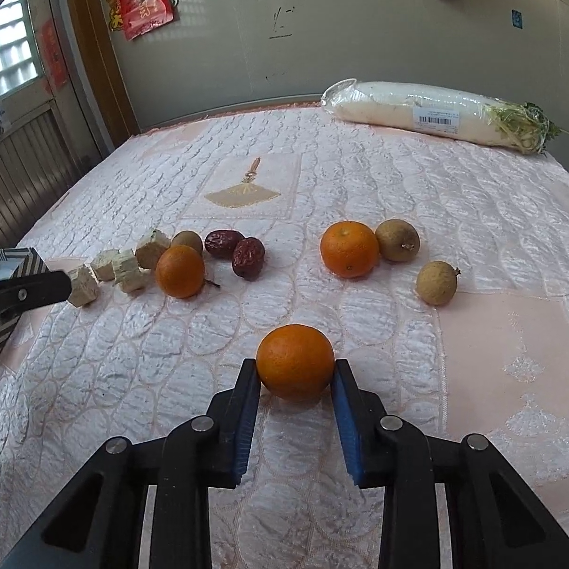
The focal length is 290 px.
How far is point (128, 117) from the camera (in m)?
0.630
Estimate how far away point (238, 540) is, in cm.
8.6
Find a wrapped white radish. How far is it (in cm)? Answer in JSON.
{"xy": [419, 112], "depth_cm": 27.9}
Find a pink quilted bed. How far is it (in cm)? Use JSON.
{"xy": [382, 183], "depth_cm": 24.0}
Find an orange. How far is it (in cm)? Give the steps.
Pixel: (296, 361)
Edges: (256, 353), (333, 372)
Apparent size = sqrt((333 - 256)^2 + (372 - 353)^2) = 79 px
Physical size: about 3.1 cm
Distance from the camera = focal length * physical size / apparent size = 290 * 3.1 / 79 = 11.4 cm
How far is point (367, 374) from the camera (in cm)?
12.9
